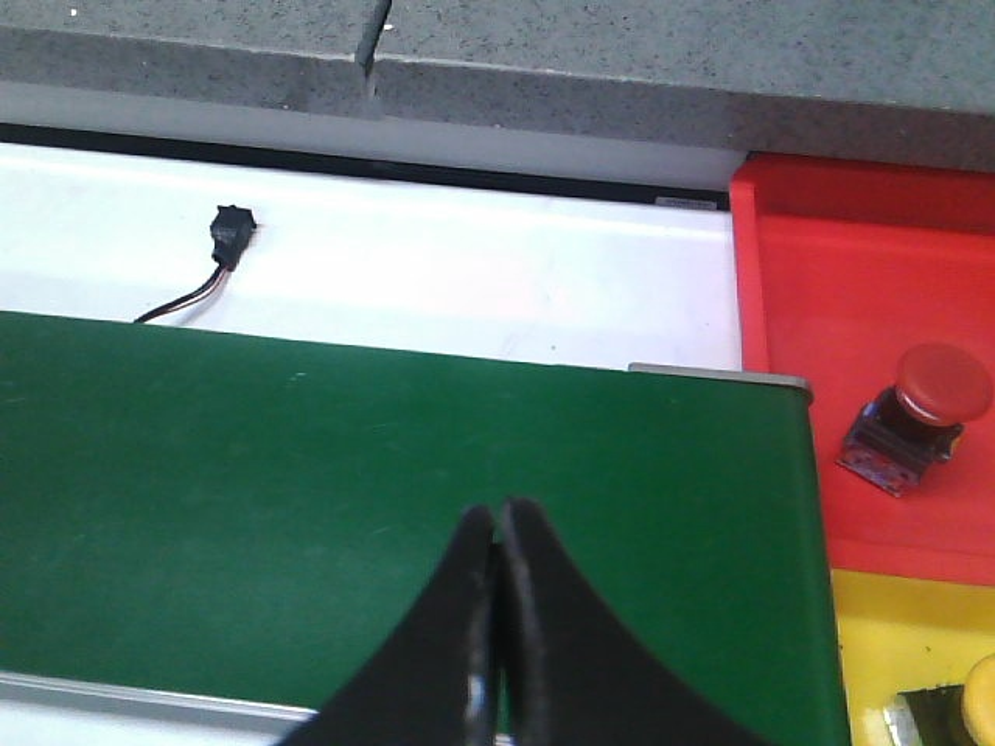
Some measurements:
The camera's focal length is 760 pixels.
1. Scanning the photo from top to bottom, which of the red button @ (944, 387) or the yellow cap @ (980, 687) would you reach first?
The red button
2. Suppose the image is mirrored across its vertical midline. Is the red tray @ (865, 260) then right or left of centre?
Left
